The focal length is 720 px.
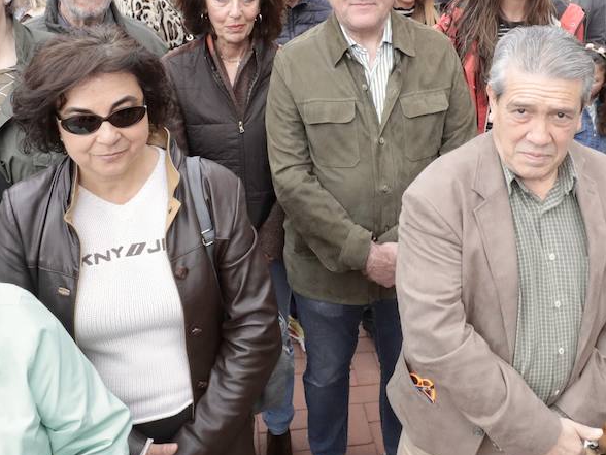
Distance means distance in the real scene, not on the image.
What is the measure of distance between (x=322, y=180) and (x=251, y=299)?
762 millimetres

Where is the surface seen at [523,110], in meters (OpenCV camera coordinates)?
(0.59, -0.31, 1.88)

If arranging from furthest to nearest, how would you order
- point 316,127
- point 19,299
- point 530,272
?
point 316,127, point 530,272, point 19,299

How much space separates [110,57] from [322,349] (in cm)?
150

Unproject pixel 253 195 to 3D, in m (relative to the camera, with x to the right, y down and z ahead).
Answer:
(-0.20, -0.14, 2.96)

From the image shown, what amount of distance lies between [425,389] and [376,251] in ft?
1.91

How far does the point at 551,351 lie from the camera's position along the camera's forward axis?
2025 mm

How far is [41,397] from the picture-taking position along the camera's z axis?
1637mm

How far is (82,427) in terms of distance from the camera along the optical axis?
172 centimetres

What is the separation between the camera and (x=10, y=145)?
2.25 metres

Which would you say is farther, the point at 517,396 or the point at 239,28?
the point at 239,28

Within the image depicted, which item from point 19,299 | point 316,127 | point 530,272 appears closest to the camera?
point 19,299

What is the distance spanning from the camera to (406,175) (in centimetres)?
263

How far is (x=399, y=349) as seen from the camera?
296 centimetres

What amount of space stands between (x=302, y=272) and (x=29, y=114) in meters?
1.26

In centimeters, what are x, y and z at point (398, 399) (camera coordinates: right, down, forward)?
(30, 53, 227)

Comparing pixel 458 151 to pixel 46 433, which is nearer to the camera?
pixel 46 433

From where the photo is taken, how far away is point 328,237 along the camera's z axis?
8.51 feet

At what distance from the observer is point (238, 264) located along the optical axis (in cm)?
201

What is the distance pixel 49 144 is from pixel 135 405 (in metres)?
0.76

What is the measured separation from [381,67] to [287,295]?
1204mm

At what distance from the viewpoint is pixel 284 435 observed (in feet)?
10.5
